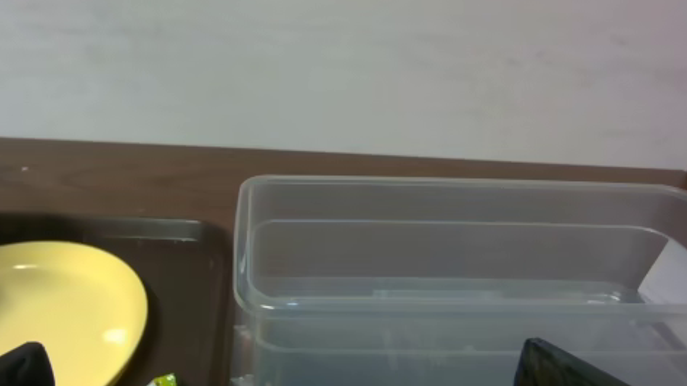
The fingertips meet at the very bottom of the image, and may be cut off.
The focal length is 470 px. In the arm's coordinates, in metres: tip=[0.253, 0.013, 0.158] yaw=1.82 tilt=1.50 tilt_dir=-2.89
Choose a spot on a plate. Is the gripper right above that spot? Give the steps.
Plate: pixel (18, 314)
Where the gripper would land: below the image
Offset right in the image ≈ -0.183 m
Offset up in the image ≈ 0.192 m
Image right, in the arm's axes = (cos(yaw), sin(yaw)) = (cos(1.82), sin(1.82)) = (-0.247, 0.969)
Image up, in the arm's axes = (-sin(yaw), cos(yaw)) = (-0.969, -0.247)
Move = offset right × image right + offset up × image up = -0.183 × (-0.247, 0.969) + 0.192 × (-0.969, -0.247) = (-0.141, -0.225) m
Goal = tip + move = (0.253, 0.013) + (-0.141, -0.225) = (0.112, -0.212) m
Length of the move = √((-0.141)² + (-0.225)²) = 0.266 m
Lined up (within 0.02 m)? 0.266 ≥ 0.02, so no
